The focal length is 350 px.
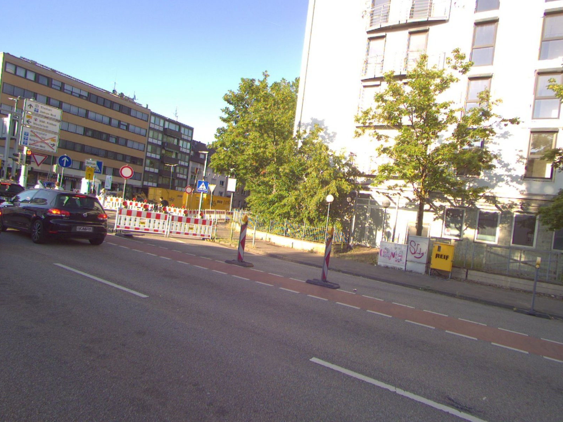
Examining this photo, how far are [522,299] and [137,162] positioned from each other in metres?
71.6

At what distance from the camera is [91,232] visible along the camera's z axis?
33.1 ft

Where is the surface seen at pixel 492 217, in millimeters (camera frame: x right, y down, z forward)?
(10629, 303, 17057)

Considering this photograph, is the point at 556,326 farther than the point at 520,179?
No

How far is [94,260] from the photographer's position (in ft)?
27.2

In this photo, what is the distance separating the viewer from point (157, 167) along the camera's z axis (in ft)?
241

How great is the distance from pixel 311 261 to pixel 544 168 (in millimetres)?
14533

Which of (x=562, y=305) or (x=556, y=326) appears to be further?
(x=562, y=305)

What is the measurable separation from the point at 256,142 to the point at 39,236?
559 inches

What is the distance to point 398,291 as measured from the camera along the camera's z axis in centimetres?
966

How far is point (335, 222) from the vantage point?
17687 millimetres

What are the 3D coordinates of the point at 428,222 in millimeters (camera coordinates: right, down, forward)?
(7966, 601, 18477)

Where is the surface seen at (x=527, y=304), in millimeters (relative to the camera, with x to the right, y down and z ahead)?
(7234, 2638, 9811)

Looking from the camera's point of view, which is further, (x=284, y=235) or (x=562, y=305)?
(x=284, y=235)

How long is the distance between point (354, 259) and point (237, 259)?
5767 millimetres

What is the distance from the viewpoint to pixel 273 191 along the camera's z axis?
2165cm

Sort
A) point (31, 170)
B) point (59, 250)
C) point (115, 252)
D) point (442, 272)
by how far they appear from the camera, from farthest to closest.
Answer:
point (31, 170), point (442, 272), point (115, 252), point (59, 250)

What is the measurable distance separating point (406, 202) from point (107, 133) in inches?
2348

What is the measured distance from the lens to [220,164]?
25013 millimetres

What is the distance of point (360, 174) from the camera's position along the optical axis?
19.5 metres

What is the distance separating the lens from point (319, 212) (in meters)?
18.0

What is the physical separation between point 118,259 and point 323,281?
5168 mm

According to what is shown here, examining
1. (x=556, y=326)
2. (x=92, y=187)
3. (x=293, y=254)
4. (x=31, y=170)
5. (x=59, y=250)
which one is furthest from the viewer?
(x=31, y=170)
